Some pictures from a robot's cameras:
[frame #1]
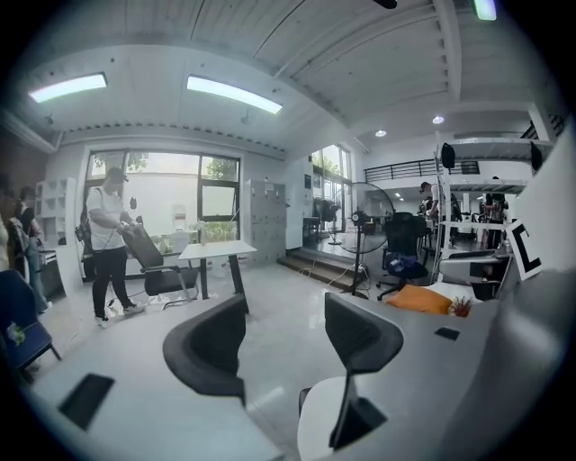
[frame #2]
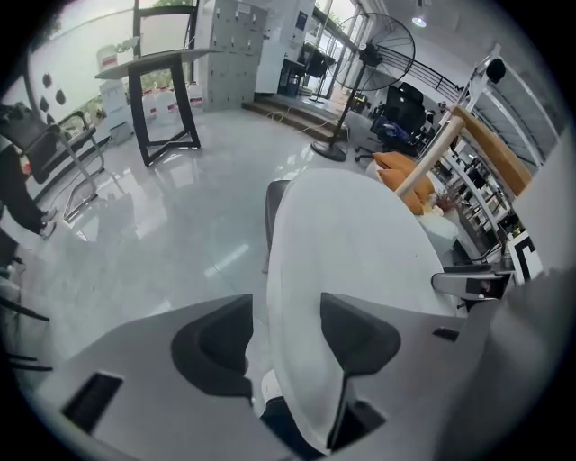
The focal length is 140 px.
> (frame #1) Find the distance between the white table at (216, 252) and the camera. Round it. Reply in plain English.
The photo places the white table at (216, 252) at a depth of 1.3 m.
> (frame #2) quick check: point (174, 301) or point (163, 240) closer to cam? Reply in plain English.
Of point (174, 301) and point (163, 240), the lower depth value goes to point (174, 301).
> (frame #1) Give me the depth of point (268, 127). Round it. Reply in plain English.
Point (268, 127) lies at roughly 2.6 m from the camera.
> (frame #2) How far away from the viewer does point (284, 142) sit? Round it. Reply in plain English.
The camera is separated from point (284, 142) by 1.4 m.
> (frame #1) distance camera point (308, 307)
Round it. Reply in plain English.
The camera is separated from point (308, 307) by 1.6 m.
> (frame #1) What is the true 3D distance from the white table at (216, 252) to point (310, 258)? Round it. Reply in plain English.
Measured in 3D, the distance from the white table at (216, 252) to point (310, 258) is 2.2 m.
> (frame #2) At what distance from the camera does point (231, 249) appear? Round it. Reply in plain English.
Measured from the camera, point (231, 249) is 0.6 m away.
